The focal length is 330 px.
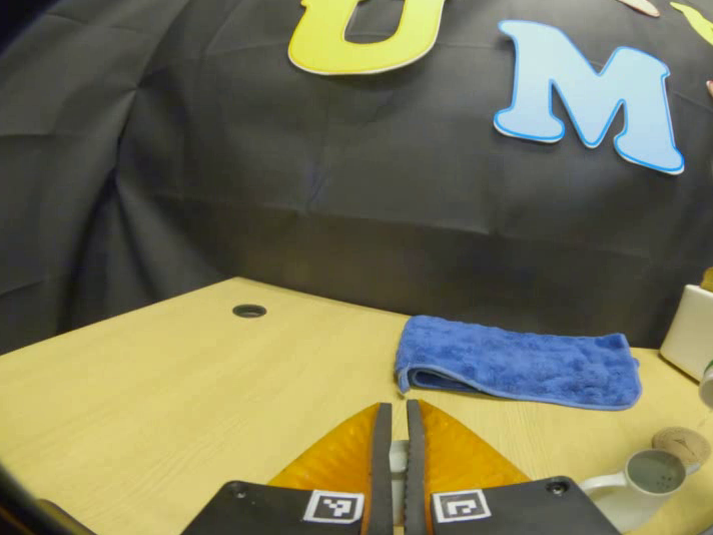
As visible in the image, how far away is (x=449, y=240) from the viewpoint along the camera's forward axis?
0.575 m

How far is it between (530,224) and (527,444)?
0.420 meters

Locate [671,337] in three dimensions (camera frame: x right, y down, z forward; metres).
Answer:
(0.616, 0.164, 0.396)

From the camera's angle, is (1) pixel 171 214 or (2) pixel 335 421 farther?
(1) pixel 171 214

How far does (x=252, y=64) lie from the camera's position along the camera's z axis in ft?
1.752

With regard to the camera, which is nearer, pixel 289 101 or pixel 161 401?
pixel 161 401

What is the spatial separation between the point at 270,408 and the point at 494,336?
370 millimetres

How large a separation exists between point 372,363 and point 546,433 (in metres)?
0.253

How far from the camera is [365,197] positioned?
23.93 inches

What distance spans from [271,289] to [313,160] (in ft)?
1.078

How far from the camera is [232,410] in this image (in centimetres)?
28.4

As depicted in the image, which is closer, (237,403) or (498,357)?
(237,403)

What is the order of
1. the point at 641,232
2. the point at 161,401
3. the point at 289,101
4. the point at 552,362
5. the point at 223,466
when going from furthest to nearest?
1. the point at 289,101
2. the point at 641,232
3. the point at 552,362
4. the point at 161,401
5. the point at 223,466

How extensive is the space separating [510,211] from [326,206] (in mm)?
350

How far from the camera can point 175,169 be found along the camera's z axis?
0.616m

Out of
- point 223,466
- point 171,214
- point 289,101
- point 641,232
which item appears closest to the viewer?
point 223,466

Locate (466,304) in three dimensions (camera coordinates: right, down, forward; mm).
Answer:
(207, 80, 590)

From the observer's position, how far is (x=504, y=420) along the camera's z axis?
30.2cm

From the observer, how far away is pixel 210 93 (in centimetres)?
55.4

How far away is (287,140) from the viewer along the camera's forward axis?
593mm

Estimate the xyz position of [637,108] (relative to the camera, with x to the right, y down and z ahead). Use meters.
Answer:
(0.528, -0.359, 0.369)

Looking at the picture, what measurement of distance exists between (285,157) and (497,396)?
593 millimetres

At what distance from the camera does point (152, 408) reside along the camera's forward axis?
0.828 ft
